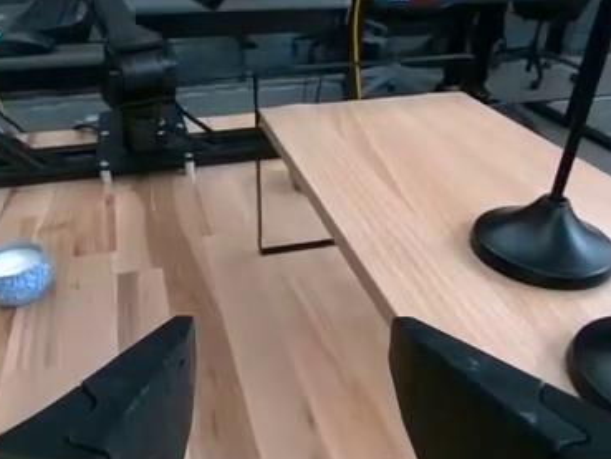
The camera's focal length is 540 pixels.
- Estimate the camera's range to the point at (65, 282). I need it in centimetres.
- 48.6 centimetres.
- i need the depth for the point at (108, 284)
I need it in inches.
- 19.2 inches.
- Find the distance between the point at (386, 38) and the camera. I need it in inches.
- 137.3 inches.
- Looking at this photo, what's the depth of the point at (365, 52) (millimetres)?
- 3365 millimetres.
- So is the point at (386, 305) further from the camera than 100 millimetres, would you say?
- Yes.
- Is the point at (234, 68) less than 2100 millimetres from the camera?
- No.
